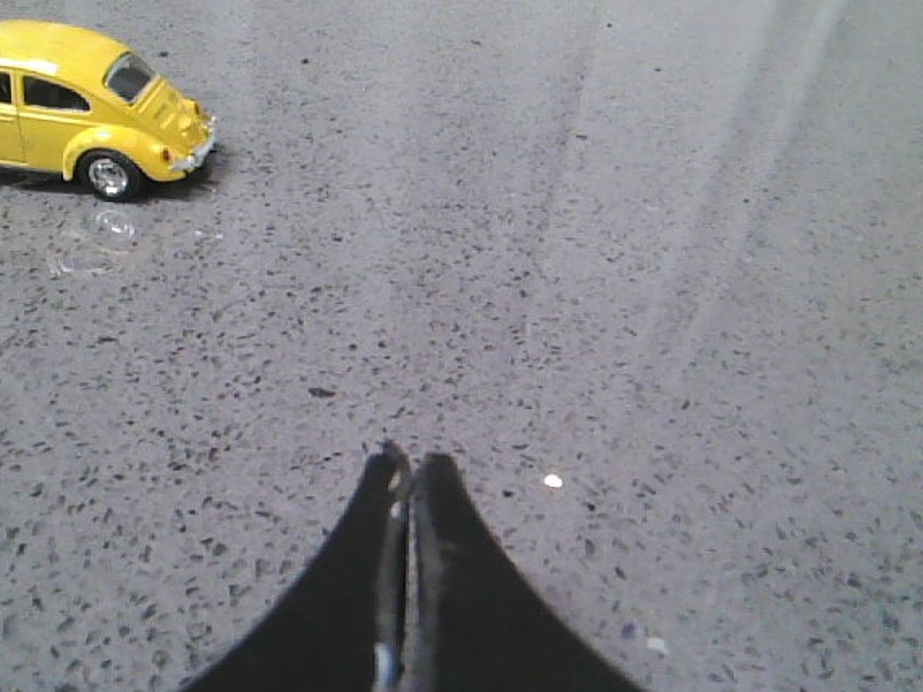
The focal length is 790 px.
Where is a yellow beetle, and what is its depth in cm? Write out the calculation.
Pixel: (37, 96)
Opposite edges: (43, 170), (61, 24)
Apparent span = sqrt((61 - 43)^2 + (170 - 24)^2) = 147 px
True span ≈ 4.6 cm
Depth = focal length * true span / apparent span = 790 * 4.6 / 147 = 24.7 cm
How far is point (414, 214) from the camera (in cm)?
25.7
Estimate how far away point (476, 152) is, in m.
0.30
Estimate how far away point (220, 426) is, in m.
0.18
